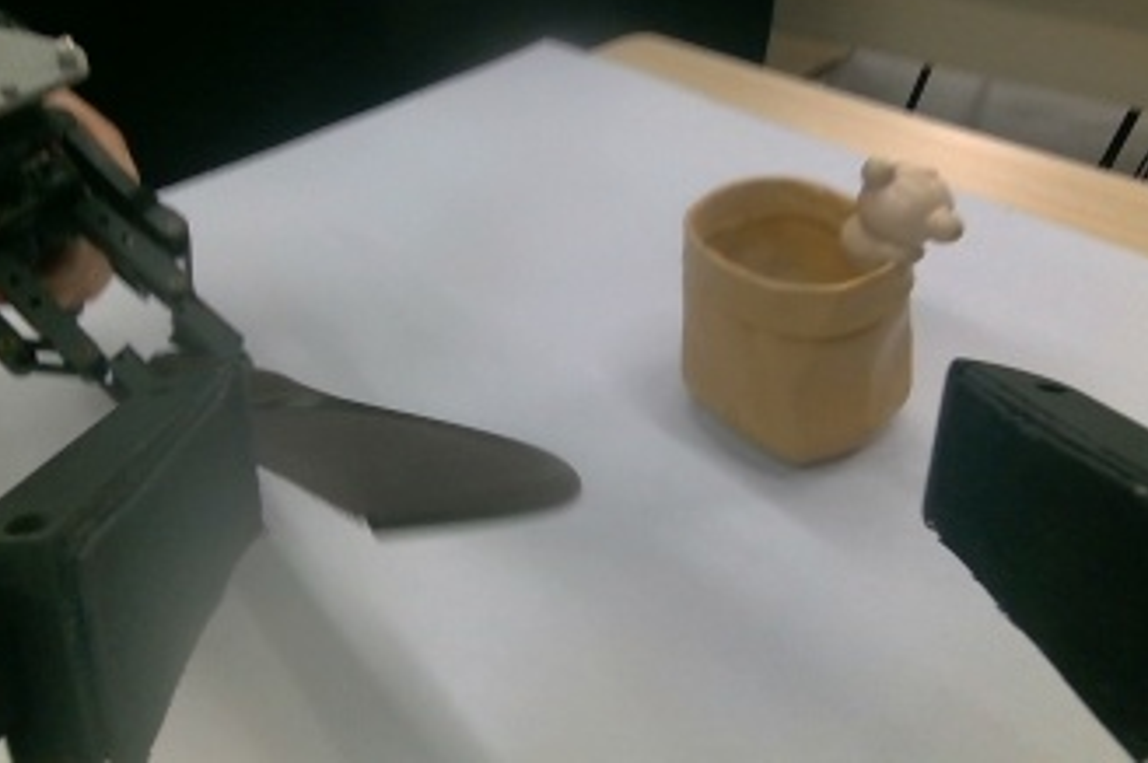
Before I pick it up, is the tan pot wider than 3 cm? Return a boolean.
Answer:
True
